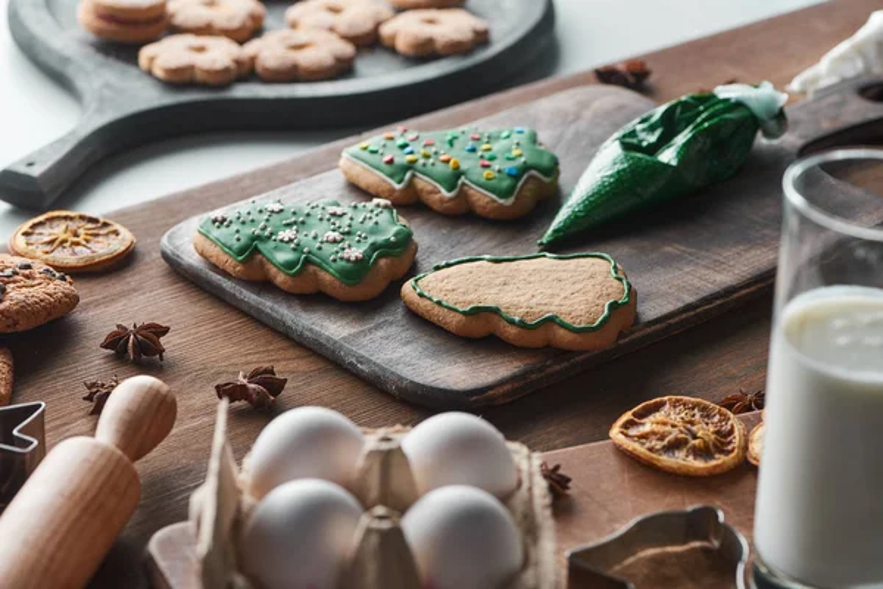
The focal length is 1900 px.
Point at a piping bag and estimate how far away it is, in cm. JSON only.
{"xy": [671, 153], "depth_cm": 93.6}
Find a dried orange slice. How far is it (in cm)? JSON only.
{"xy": [682, 436], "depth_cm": 74.4}
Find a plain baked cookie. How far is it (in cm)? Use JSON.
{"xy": [529, 298], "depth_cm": 83.2}
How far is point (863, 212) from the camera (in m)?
0.910
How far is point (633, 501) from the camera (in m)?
0.720
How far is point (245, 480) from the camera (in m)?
0.653
